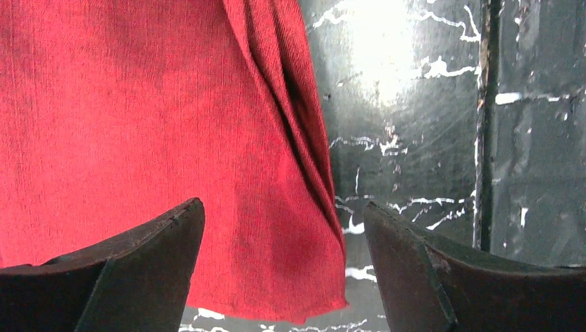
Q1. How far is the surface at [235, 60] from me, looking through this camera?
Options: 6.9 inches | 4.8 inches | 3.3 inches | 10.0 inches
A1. 6.9 inches

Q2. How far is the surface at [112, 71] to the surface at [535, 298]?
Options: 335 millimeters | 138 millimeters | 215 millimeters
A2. 215 millimeters

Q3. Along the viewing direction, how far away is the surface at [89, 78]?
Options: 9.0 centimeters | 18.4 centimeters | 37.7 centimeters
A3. 18.4 centimeters

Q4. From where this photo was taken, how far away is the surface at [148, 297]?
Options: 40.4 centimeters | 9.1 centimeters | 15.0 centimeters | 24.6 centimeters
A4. 9.1 centimeters

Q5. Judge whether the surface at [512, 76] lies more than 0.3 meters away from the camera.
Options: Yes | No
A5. No

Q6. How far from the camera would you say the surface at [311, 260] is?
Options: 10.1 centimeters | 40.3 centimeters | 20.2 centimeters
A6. 20.2 centimeters

